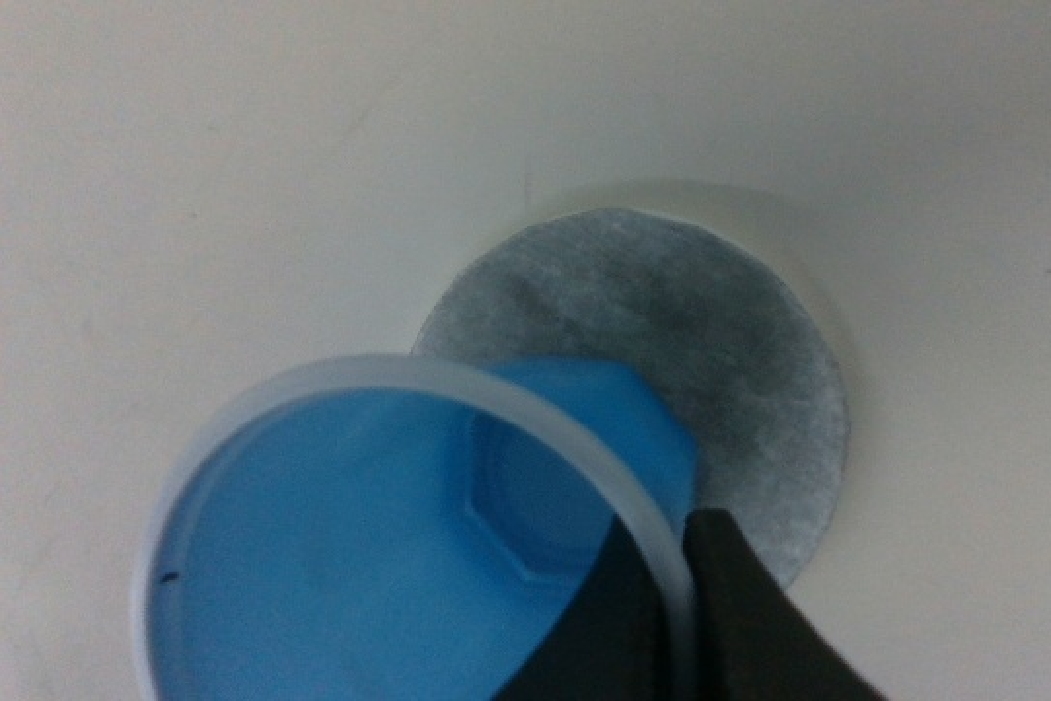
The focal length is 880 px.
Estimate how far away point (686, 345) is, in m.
0.17
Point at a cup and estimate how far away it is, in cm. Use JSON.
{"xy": [349, 555], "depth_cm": 16.3}
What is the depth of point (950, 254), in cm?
16.9
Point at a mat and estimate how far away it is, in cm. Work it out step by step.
Position in the image: (678, 333)
Opposite edges: (495, 247), (843, 469)
Apparent size = √((843 − 495)² + (469 − 247)²) = 413 px
Actual size ≈ 8.1 cm
Distance from the camera = focal length × actual size / apparent size = 880 × 8.1 / 413 = 17.3 cm
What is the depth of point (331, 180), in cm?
17.9
